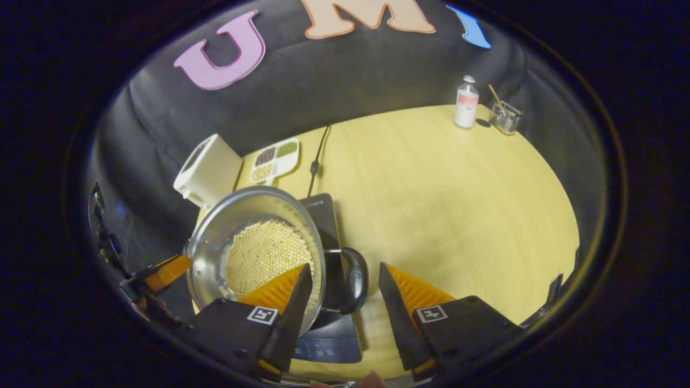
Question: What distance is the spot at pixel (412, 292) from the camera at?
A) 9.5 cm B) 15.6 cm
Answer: A)

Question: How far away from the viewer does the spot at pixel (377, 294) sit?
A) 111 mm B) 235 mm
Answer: B)

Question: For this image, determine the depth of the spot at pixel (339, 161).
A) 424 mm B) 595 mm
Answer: A)

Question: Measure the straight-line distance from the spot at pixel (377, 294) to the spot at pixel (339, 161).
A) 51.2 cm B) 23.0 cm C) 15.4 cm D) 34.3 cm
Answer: D)

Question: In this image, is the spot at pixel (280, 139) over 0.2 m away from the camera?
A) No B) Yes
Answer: B)

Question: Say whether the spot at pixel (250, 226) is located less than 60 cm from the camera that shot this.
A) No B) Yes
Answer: B)

